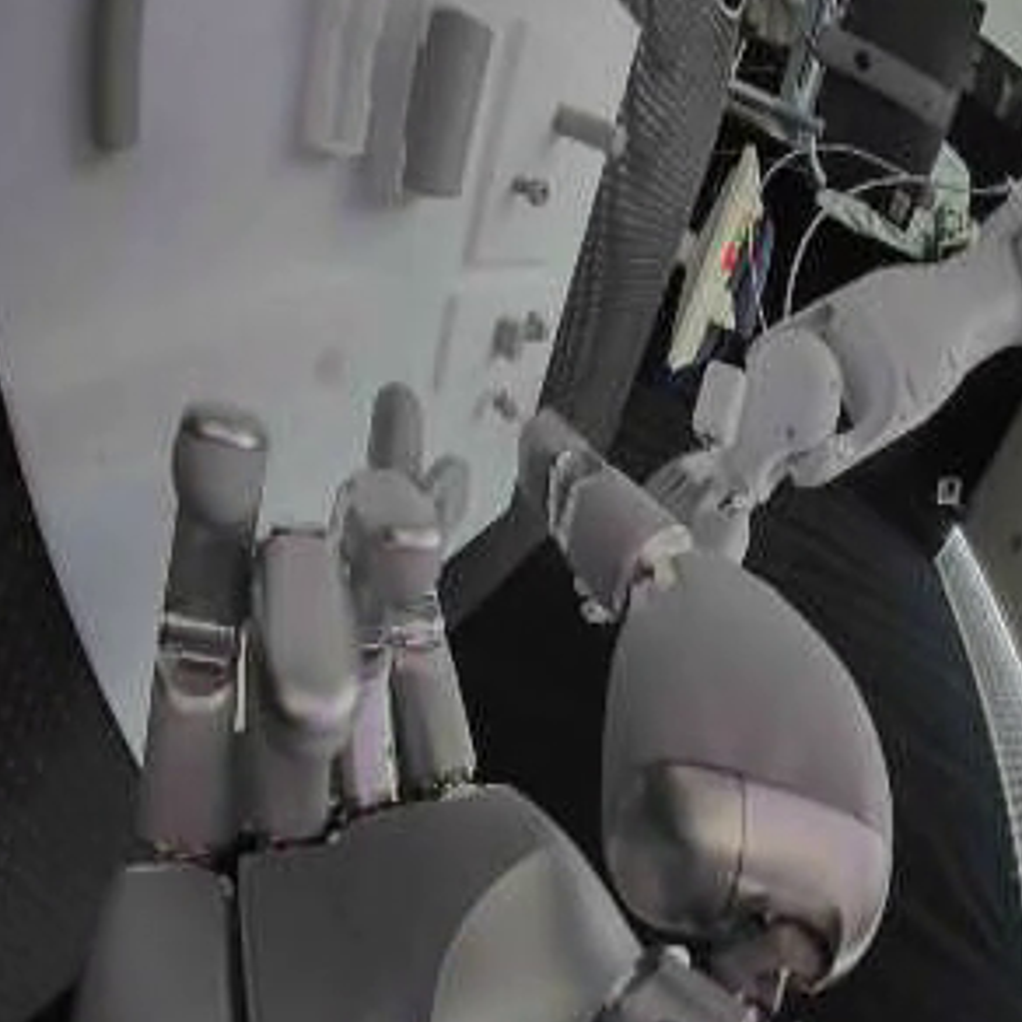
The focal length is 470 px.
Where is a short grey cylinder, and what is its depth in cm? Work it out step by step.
Location: (446, 92)
Endpoints: (424, 194), (463, 13)
Size in pixels = √((463 - 424)² + (194 - 13)²) = 185 px
Physical size ≈ 6.0 cm
Depth = focal length · physical size / size in pixels = 470 · 6.0 / 185 = 15.2 cm
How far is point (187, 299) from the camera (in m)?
0.137
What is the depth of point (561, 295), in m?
0.373
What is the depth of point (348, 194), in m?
0.171
